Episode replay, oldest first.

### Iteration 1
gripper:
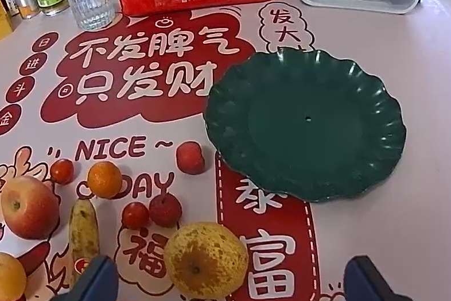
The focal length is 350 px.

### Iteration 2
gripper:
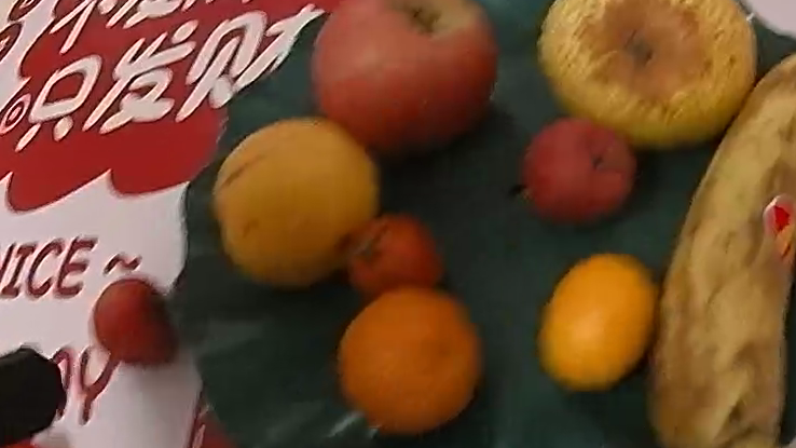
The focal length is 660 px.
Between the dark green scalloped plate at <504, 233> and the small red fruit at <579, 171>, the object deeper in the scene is the dark green scalloped plate.
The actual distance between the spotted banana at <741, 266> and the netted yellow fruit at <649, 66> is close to 0.068 metres.
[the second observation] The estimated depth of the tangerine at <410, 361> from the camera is 0.171 metres.
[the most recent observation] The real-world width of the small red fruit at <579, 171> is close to 0.034 metres.
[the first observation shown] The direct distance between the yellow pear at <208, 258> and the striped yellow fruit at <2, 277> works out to 0.200 metres.
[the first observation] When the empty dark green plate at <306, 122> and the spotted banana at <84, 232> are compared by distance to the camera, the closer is the spotted banana.
